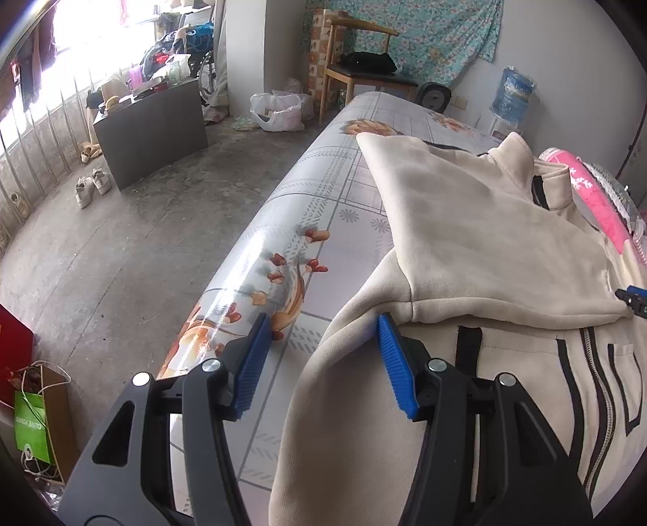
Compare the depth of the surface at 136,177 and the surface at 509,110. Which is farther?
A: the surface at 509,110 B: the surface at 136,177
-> A
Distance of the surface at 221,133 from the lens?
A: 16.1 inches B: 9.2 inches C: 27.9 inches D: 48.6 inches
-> D
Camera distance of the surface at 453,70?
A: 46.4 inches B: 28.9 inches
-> A
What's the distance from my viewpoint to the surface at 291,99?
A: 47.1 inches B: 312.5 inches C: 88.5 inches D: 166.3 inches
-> A
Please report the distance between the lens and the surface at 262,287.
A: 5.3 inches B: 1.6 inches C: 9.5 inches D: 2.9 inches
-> A
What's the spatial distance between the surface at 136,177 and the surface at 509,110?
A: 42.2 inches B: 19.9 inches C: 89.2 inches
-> C
